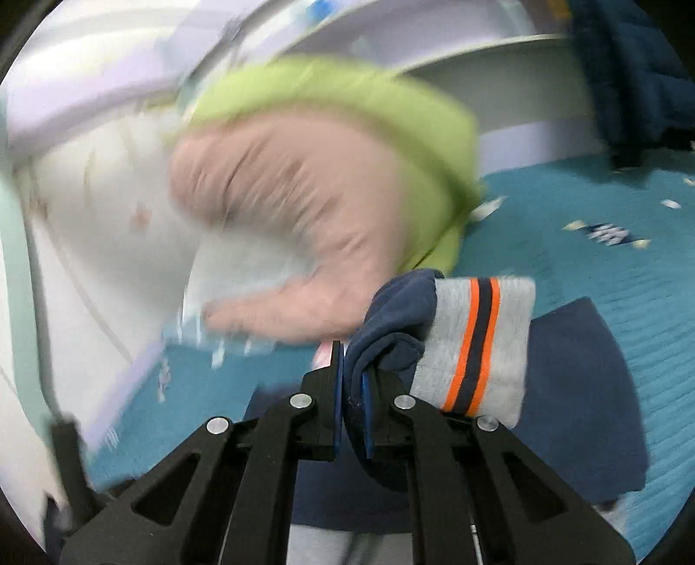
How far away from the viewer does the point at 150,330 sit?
67.5cm

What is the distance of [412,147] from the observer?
0.395m

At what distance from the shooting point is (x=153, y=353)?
65.8 cm

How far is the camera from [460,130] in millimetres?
478

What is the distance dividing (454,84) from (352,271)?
0.709m

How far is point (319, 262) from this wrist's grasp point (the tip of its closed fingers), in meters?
0.269

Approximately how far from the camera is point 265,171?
14.32 inches

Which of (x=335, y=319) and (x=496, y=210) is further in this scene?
(x=496, y=210)

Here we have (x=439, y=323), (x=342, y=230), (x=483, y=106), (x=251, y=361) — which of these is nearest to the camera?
(x=439, y=323)

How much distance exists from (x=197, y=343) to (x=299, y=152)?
56.9 cm

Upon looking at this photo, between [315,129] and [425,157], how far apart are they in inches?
7.39

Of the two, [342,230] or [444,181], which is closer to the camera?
[342,230]

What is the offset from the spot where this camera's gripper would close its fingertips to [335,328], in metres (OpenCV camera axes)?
(-0.019, 0.031, 0.285)

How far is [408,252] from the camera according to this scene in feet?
1.386

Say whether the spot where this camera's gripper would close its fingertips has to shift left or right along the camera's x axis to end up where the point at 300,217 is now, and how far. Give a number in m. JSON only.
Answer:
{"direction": "left", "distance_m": 0.067}

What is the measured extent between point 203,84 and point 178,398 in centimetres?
117.9

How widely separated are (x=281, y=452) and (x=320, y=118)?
434 mm

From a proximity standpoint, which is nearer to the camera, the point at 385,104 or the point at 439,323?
the point at 439,323

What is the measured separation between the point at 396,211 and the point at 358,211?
7.1 cm

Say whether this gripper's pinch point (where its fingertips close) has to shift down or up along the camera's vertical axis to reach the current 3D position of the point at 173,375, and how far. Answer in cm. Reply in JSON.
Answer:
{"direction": "down", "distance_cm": 19.3}

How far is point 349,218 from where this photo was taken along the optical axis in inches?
13.80

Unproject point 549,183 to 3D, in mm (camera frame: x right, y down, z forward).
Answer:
(537, -271, 527)

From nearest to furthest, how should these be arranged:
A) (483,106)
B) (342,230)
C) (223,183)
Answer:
(342,230) < (223,183) < (483,106)

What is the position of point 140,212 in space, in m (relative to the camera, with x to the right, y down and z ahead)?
(-0.692, -0.244, 0.680)

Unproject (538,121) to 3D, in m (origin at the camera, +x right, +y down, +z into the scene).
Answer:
(0.606, -0.520, 0.569)

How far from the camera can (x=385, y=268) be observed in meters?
0.387

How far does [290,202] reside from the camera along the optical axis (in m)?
0.365
